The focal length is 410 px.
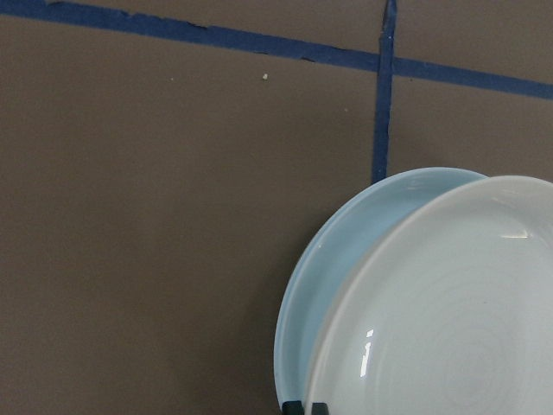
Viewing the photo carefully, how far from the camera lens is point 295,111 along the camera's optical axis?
228mm

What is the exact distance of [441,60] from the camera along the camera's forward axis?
0.253 metres

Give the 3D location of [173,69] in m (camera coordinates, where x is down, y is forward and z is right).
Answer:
(-0.074, 0.208, -0.053)

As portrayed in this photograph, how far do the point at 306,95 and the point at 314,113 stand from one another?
0.011 m

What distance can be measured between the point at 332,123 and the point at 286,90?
32 millimetres

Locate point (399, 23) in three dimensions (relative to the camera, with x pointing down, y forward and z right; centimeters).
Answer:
(-11.4, 24.3, 7.4)

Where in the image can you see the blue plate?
(342,275)

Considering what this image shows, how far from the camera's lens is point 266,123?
0.223 m

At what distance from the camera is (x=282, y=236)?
0.229m

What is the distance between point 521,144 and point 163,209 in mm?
238

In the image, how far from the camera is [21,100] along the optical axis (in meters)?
0.191

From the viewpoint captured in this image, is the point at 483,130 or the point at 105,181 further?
the point at 483,130

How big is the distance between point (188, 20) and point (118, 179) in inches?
3.50

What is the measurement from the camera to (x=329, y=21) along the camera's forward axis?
231mm

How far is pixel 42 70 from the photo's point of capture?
19.2cm

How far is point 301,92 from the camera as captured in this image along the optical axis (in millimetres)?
228

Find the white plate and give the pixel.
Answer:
(459, 328)

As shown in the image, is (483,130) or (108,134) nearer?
(108,134)
